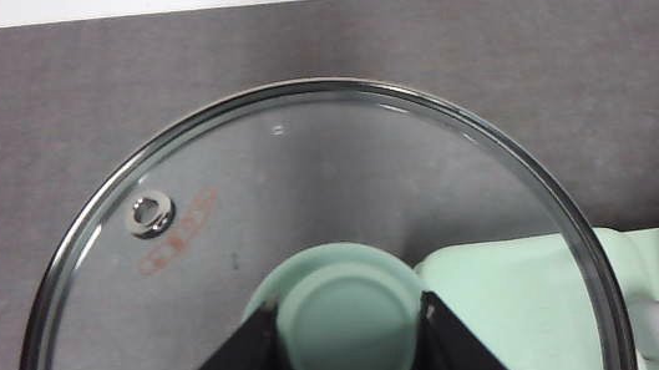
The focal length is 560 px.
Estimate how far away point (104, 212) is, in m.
0.155
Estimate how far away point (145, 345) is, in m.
0.159
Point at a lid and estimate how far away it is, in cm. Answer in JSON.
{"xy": [557, 323], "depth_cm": 16.6}
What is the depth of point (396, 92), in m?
0.172
